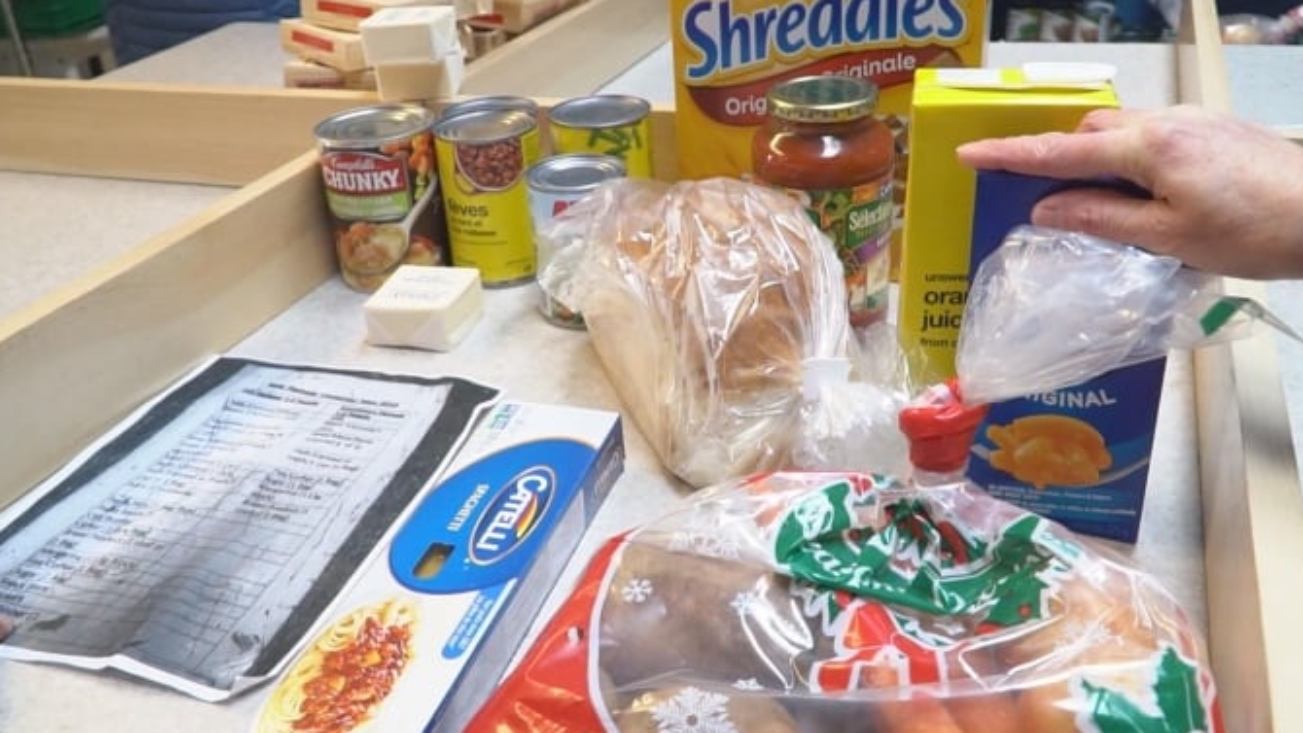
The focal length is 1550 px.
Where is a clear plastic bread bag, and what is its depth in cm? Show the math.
Pixel: (722, 327)
Endpoints: (586, 199), (893, 467)
Span in pixels = sqrt((893 - 586)^2 + (467 - 199)^2) = 408 px
Actual span: about 22.1 cm
Depth = focal length * actual span / span in pixels = 1550 * 22.1 / 408 = 84.0 cm
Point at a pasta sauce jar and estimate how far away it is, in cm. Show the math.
Pixel: (837, 175)
Endpoints: (802, 78), (883, 319)
Span in pixels = sqrt((883 - 802)^2 + (319 - 78)^2) = 254 px
Actual span: about 14.2 cm
Depth = focal length * actual span / span in pixels = 1550 * 14.2 / 254 = 86.7 cm
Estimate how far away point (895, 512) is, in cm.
69.0
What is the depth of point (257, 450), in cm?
87.5
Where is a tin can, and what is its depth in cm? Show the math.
Pixel: (382, 191)
Endpoints: (374, 105), (380, 286)
Span in pixels = sqrt((380 - 374)^2 + (286 - 105)^2) = 181 px
Actual span: about 12.0 cm
Depth = focal length * actual span / span in pixels = 1550 * 12.0 / 181 = 102.8 cm
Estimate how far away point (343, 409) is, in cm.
91.0
